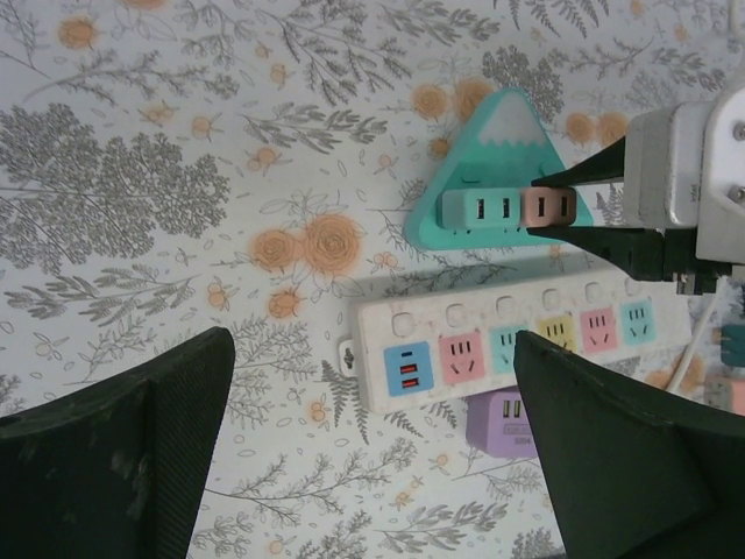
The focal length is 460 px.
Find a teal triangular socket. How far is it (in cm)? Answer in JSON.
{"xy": [503, 150], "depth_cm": 33.5}
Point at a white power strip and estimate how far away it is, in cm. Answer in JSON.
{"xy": [431, 348], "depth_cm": 32.5}
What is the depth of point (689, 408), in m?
0.082
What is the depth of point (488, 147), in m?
0.332
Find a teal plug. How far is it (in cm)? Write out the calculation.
Position in the image: (469, 209)
Edge pixels: (441, 208), (519, 208)
Apparent size = 519 − 441 = 78 px
Real size ≈ 5.0 cm
Depth = focal length × real size ÷ apparent size = 460 × 5.0 ÷ 78 = 29.5 cm
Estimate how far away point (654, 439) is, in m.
0.073
